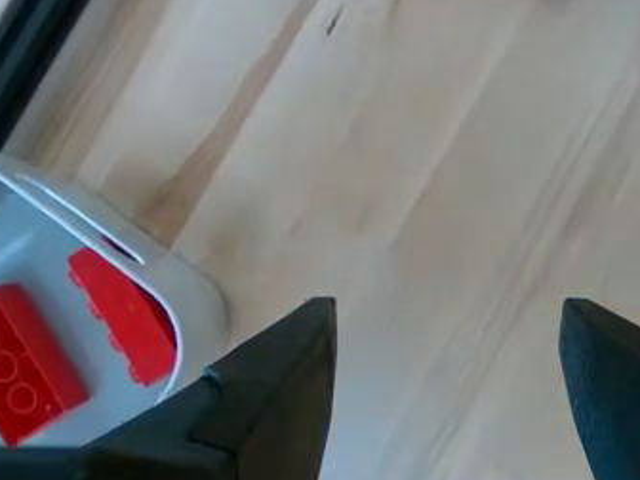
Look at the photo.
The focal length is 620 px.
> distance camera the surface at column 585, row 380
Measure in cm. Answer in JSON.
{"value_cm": 9.1}
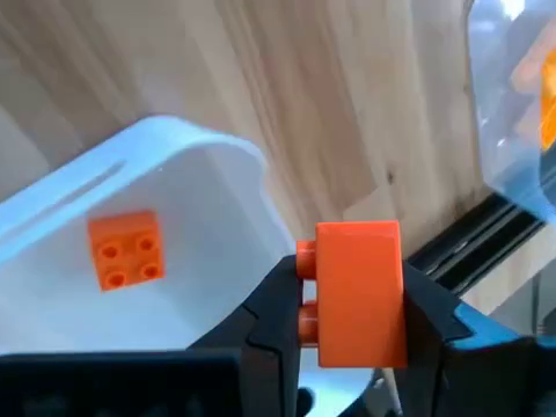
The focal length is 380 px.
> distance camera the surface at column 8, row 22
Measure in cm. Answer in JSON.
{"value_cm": 15.5}
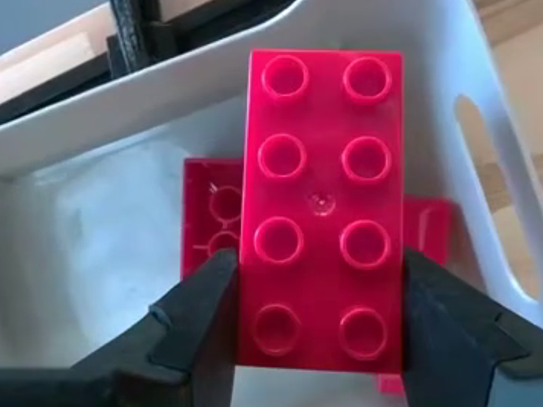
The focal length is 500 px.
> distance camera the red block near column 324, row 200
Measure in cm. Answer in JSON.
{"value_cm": 9.6}
